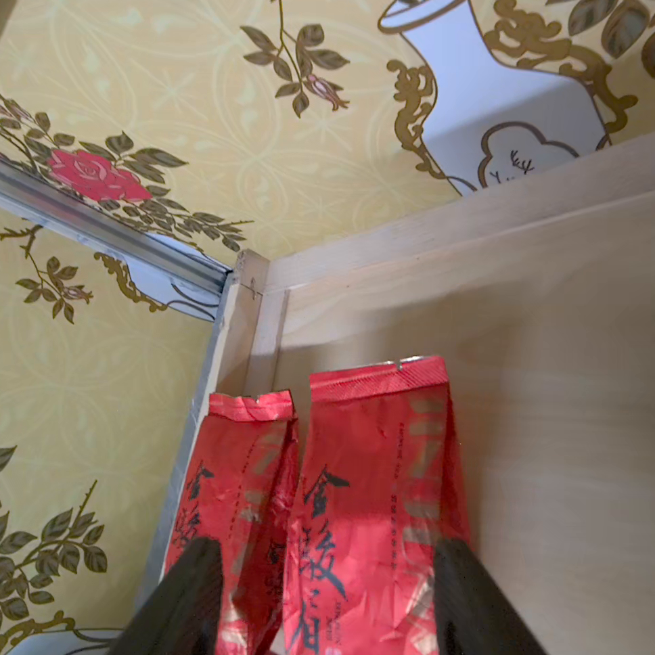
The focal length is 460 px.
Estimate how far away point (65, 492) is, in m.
0.615
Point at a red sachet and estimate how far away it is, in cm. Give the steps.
Position in the image: (379, 492)
Opposite edges: (287, 531), (468, 531)
Span in pixels = 468 - 287 = 181 px
Physical span ~ 5.6 cm
Distance from the camera = focal length * physical span / span in pixels = 460 * 5.6 / 181 = 14.2 cm
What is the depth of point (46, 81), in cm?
41.0
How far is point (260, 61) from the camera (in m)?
0.334
